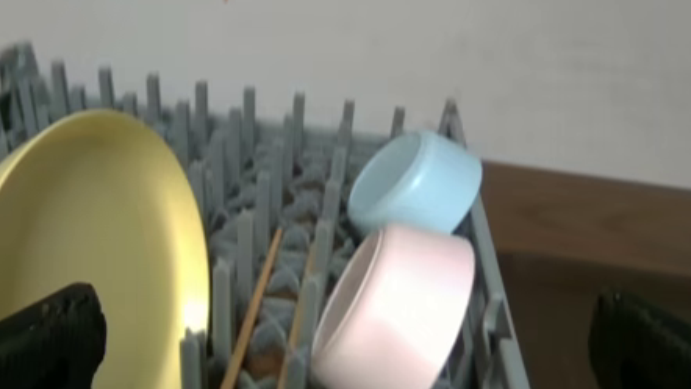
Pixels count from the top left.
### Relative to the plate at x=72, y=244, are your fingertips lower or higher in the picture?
The fingertips are lower in the picture.

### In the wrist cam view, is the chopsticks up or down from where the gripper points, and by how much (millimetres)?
The chopsticks are 200 mm down.

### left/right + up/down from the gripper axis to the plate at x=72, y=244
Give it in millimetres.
Shift 129 mm left and 82 mm down.

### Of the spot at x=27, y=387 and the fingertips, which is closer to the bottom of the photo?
The spot at x=27, y=387 is closer to the bottom edge than the fingertips.

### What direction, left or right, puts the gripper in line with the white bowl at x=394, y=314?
Right, as far as I can tell.

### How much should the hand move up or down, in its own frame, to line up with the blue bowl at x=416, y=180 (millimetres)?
It's 117 mm down in the gripper's frame.

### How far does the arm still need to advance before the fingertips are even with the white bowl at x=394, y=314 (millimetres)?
110 mm in the pointing direction.

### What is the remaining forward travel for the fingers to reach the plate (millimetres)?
Approximately 125 mm.

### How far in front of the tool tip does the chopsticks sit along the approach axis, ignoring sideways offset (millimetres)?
Close to 180 mm.

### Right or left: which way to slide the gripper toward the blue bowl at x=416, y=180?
Right, judging by the image.

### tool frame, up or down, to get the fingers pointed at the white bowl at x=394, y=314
You'd move down.

